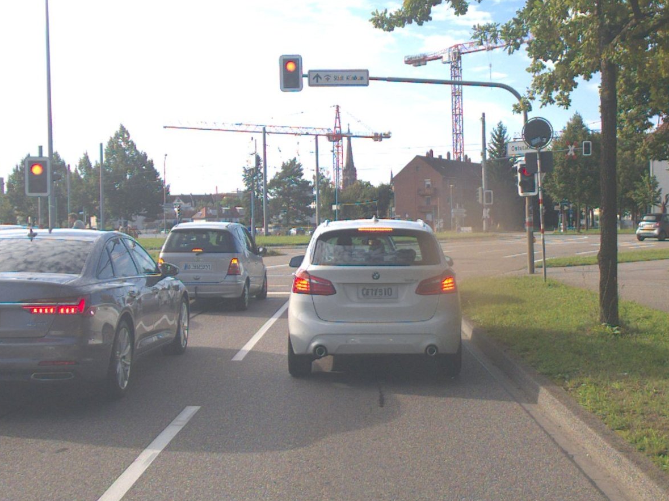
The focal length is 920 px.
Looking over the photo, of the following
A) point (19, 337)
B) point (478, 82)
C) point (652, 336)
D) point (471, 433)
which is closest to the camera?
point (471, 433)

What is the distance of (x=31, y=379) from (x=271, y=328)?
6.89 meters

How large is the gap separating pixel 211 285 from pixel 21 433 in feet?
30.9

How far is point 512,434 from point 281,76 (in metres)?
20.4

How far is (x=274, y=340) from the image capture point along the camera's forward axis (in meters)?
12.5

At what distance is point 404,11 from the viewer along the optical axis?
1252 centimetres

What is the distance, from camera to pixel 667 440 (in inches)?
222

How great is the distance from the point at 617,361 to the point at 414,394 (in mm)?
2036

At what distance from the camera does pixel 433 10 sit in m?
12.9

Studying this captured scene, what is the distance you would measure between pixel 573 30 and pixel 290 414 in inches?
226

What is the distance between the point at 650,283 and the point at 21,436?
15215 millimetres

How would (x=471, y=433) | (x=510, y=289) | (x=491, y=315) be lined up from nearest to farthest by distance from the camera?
(x=471, y=433)
(x=491, y=315)
(x=510, y=289)

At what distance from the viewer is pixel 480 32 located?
416 inches

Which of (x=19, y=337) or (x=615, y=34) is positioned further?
(x=615, y=34)

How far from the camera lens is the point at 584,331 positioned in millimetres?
10929

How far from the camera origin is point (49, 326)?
7.32m

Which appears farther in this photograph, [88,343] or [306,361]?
[306,361]

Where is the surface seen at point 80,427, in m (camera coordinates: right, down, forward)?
(-1.98, 1.31, 7.27)

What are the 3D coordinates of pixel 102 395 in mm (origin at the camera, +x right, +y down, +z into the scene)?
(-1882, 1124, 7591)

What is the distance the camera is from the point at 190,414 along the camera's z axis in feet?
24.8

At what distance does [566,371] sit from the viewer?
8.37 metres

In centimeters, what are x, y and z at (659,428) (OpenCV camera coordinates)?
(212, 111, 591)

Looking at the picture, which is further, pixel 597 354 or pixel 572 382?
pixel 597 354
